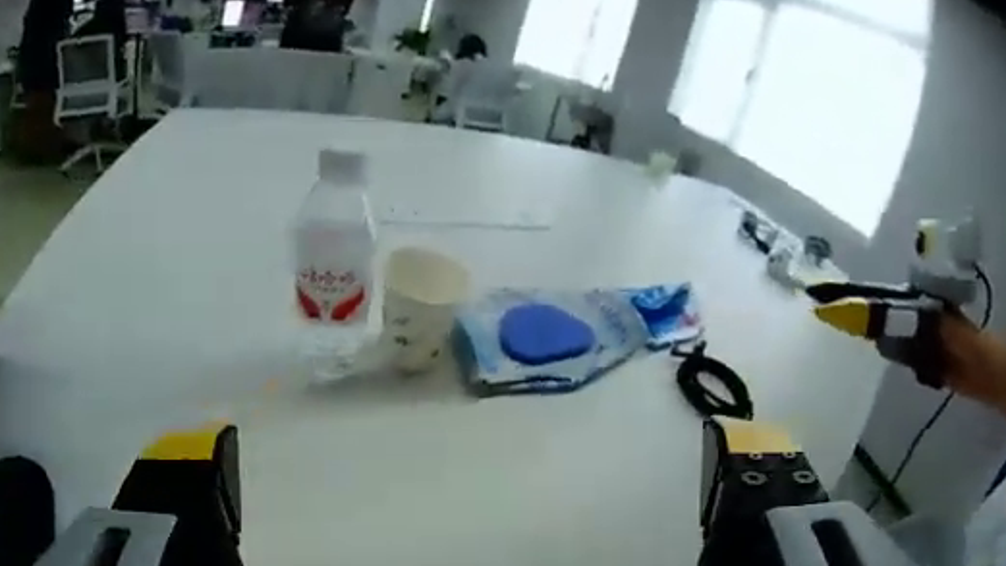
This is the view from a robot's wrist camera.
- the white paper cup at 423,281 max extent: 9.7cm
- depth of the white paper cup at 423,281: 31.5cm
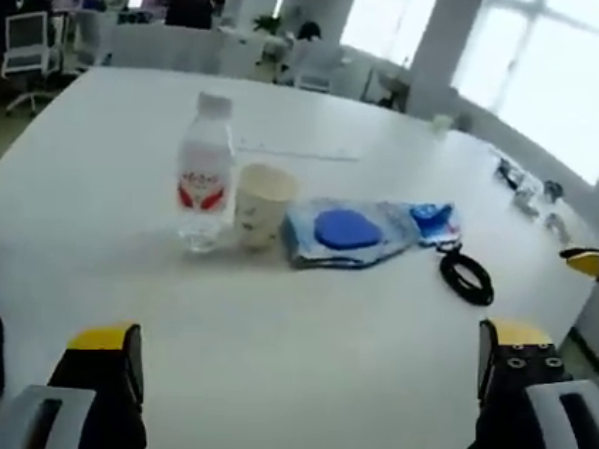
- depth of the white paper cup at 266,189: 33.7cm
